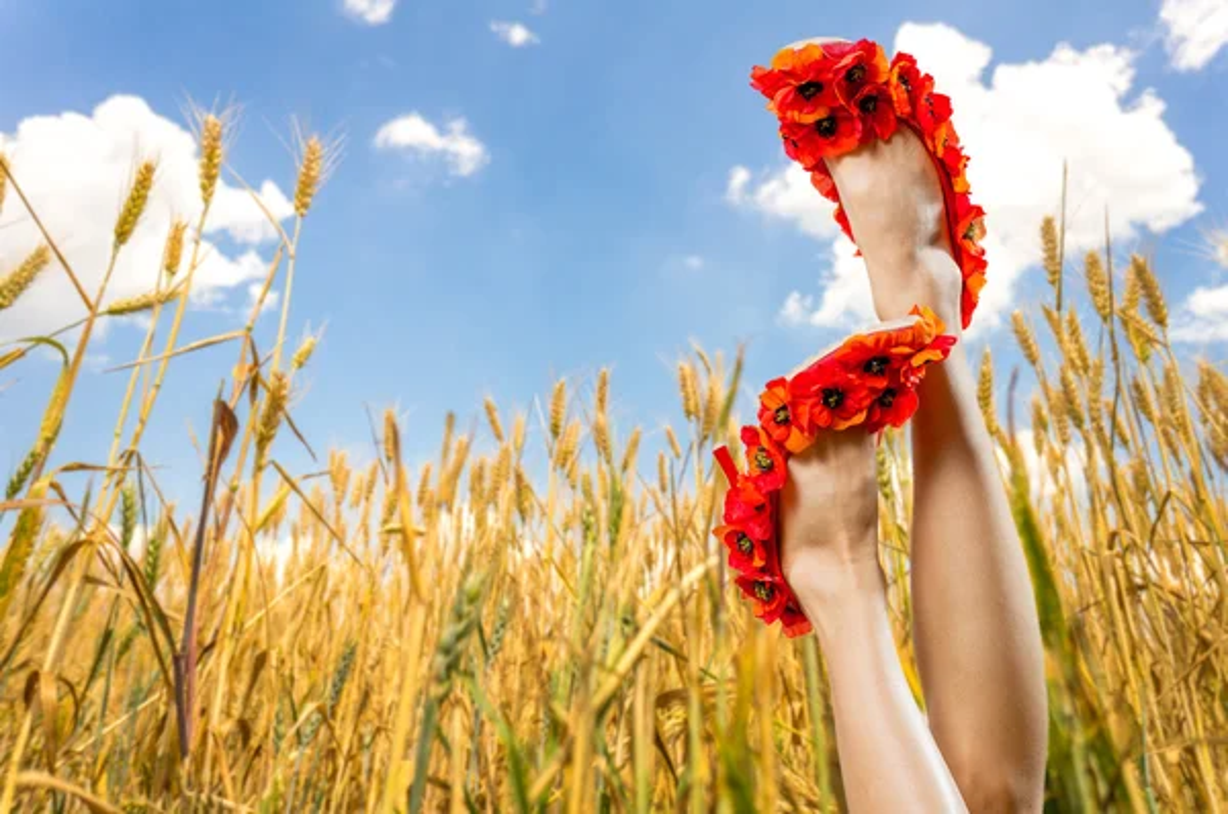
(1) What's your best estimate of how long the artificial flower located at <821, 138> is?
Solution: 57 millimetres
(2) Where along the depth axis is the artificial flower located at <821, 138>, counting from the camera?
Solution: 935 millimetres
